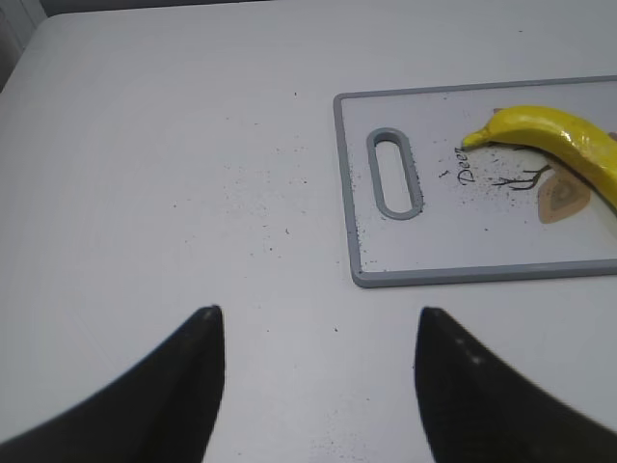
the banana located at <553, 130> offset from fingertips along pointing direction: 315 millimetres
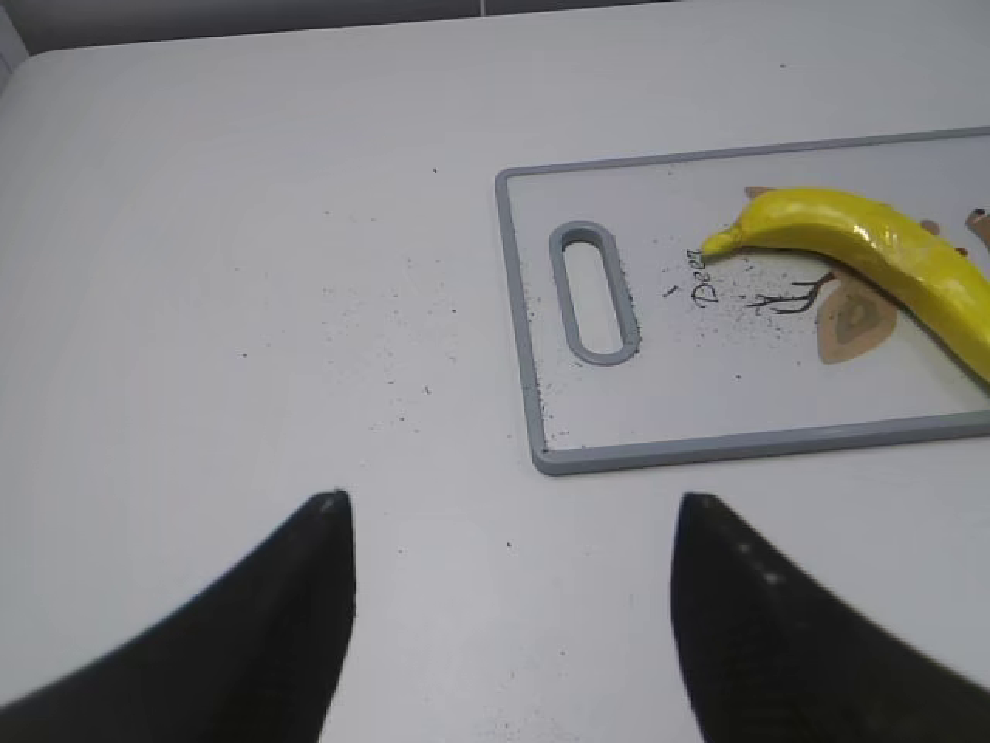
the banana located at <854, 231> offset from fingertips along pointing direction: 321 millimetres
